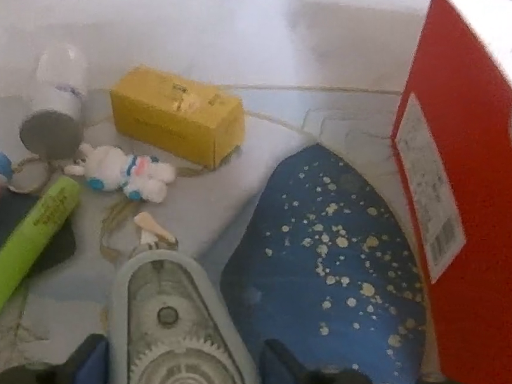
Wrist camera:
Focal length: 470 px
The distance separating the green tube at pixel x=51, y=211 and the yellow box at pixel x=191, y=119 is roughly 8.6 cm.
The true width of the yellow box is 4.1 cm.
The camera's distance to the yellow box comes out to 24.0 cm.
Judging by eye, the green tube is 23.1 cm from the camera.
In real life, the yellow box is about 8.0 cm long.
